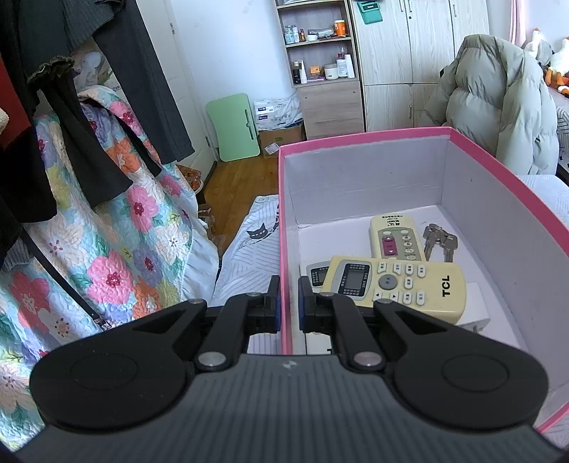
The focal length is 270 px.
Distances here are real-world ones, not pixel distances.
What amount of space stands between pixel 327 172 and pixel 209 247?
0.92 meters

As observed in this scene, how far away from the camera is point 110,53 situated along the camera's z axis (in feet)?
1.80

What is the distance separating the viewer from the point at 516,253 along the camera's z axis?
0.17 m

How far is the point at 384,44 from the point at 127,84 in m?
1.60

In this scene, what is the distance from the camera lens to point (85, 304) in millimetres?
507

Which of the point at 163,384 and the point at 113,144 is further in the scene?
the point at 113,144

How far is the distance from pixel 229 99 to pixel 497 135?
1967 mm

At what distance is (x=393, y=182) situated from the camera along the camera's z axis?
291mm

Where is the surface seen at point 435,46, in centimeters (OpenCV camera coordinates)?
(103.4, -123.1, 137.8)

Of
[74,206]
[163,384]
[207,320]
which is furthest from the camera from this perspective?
[74,206]

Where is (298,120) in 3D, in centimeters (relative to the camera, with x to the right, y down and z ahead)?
(6.6, -77.4, 197.7)

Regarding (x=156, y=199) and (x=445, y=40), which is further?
(x=445, y=40)

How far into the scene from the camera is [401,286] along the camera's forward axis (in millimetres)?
195

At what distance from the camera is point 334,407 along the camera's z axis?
4.5 centimetres

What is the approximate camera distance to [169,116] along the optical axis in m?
0.71

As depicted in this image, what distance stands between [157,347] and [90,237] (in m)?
0.65

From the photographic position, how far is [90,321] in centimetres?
52.5

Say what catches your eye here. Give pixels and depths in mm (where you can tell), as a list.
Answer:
- large yellow remote [398,285]: 198 mm
- pink box [284,227]
- cream remote [394,238]: 261 mm
